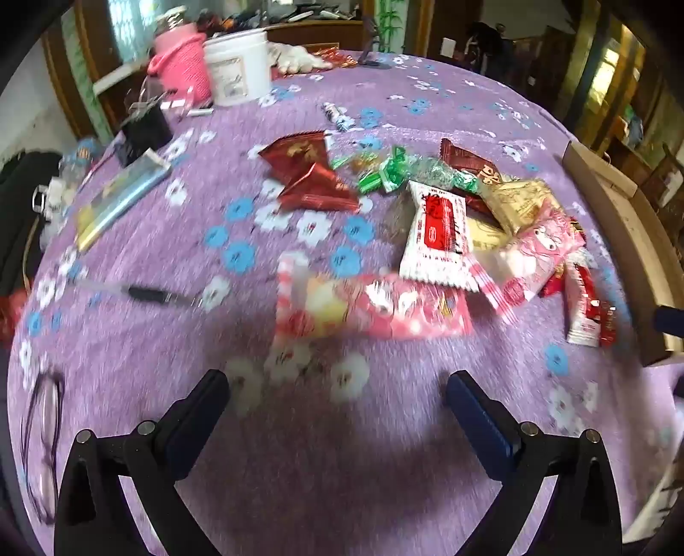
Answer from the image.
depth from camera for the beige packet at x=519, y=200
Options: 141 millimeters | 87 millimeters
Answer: 141 millimeters
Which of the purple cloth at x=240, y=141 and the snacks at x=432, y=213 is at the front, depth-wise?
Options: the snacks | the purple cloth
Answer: the snacks
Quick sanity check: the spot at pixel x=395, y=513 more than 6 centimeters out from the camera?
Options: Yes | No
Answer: Yes
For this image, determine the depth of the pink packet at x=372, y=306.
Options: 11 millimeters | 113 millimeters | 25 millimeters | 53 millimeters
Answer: 113 millimeters
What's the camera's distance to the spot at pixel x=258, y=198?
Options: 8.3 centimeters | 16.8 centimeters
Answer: 16.8 centimeters
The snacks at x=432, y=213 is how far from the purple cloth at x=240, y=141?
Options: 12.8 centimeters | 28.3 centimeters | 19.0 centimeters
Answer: 19.0 centimeters
